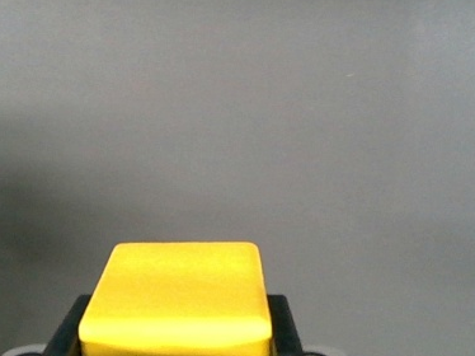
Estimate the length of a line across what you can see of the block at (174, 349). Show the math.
Actual size ≈ 4.9 cm
Endpoints: (80, 349), (276, 349)
Apparent size = 276 − 80 = 196 px
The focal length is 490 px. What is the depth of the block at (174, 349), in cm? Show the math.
Depth = focal length × actual size ÷ apparent size = 490 × 4.9 ÷ 196 = 12.2 cm
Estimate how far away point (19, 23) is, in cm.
49.8
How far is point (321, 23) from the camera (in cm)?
47.5
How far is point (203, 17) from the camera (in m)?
0.483
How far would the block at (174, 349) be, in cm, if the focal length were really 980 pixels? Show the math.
Depth = focal length × actual size ÷ apparent size = 980 × 4.9 ÷ 196 = 24.5 cm
